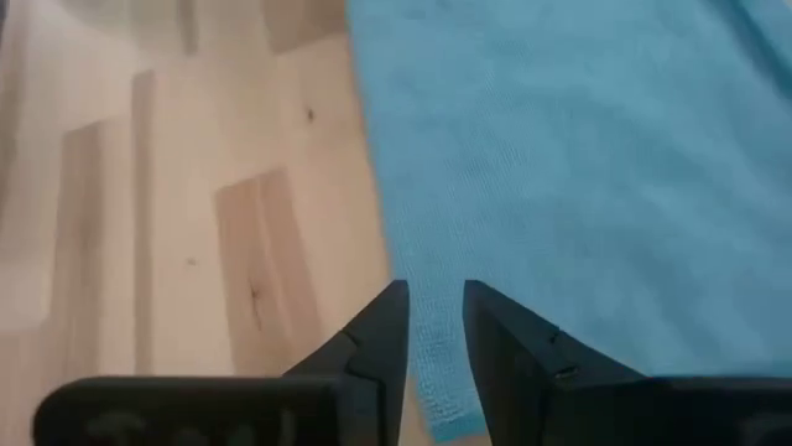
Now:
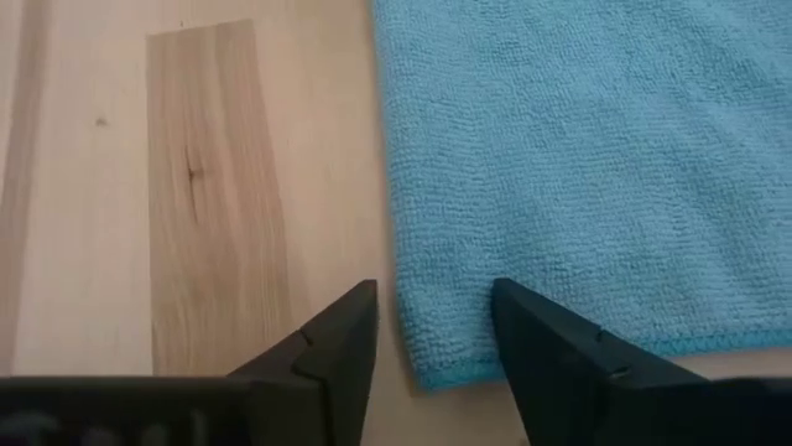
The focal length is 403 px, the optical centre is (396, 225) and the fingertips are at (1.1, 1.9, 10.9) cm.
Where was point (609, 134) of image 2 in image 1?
[564, 223]
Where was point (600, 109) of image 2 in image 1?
[556, 203]
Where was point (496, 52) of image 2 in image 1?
[467, 166]
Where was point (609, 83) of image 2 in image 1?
[562, 179]
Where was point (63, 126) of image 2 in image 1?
[170, 268]
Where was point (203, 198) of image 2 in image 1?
[263, 311]
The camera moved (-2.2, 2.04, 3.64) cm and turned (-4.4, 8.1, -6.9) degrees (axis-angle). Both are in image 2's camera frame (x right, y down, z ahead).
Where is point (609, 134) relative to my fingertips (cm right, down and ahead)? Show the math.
Match in image 1: (564, 223)
Lens distortion: small
Corrected for the turn = (564, 223) rotated by (4.4, -8.1, 6.9) degrees = (502, 209)
Parallax in x = 502 - 609 = -107 px
Pixels from centre = 502 - 396 = 106 px
Depth = (focal length × move right - pixels from centre × move ahead) / parallax = (403 × (-2.2) - 106 × 3.64) / (-107) = (-886.6 - 385.84) / (-107) = -1272.44 / (-107) = 11.9 cm
Right of the camera = (x - centre x) × depth / focal length = (609 - 396) × 11.9 / 403 = 6.3 cm
Down from the camera = (y - centre y) × depth / focal length = (134 - 225) × 11.9 / 403 = -2.7 cm
Offset = (right, down, depth) - fingertips = (6.3, -2.7, 11.9) - (1.1, 1.9, 10.9) = (5.2, -4.6, 1.0) cm
Between the fingers? no
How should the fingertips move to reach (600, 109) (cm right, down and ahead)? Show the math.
Match in image 1: (556, 203)
Lens distortion: small
Corrected for the turn = (556, 203) rotated by (4.4, -8.1, 6.9) degrees = (497, 189)
Parallax in x = 497 - 600 = -103 px
Pixels from centre = 497 - 396 = 101 px
Depth = (focal length × move right - pixels from centre × move ahead) / parallax = (403 × (-2.2) - 101 × 3.64) / (-103) = (-886.6 - 367.64) / (-103) = -1254.24 / (-103) = 12.2 cm
Right of the camera = (x - centre x) × depth / focal length = (600 - 396) × 12.2 / 403 = 6.2 cm
Down from the camera = (y - centre y) × depth / focal length = (109 - 225) × 12.2 / 403 = -3.5 cm
Offset = (right, down, depth) - fingertips = (6.2, -3.5, 12.2) - (1.1, 1.9, 10.9) = (5.1, -5.4, 1.3) cm
Between the fingers? no
